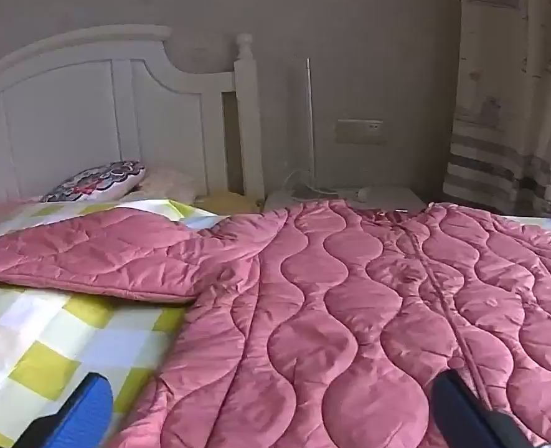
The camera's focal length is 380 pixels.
> From this vantage point, how far off is pixel <480, 376>? In mm, please. Reply in plain English.
222 mm.
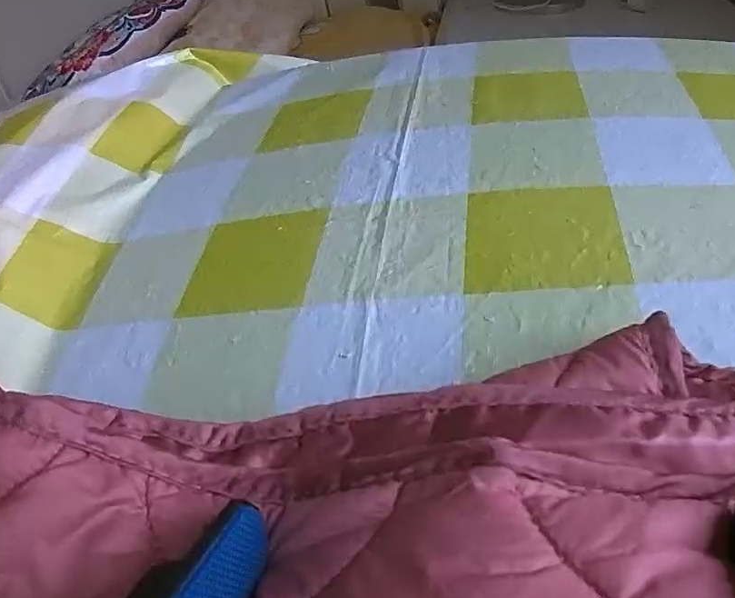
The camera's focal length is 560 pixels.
> From this vantage point, how far off is pixel <398, 150>? In mm, please. Reply in plain English.
240 mm.
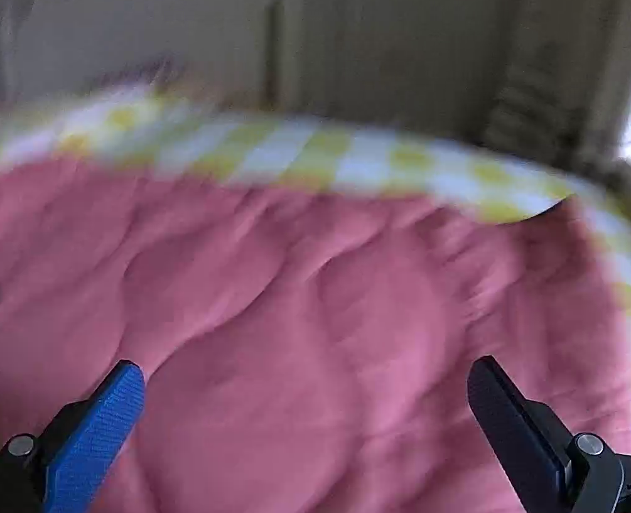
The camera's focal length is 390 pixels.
> From this vantage point, how far off is pixel <508, 183>? In mm, please. Reply in plain English.
454 mm.
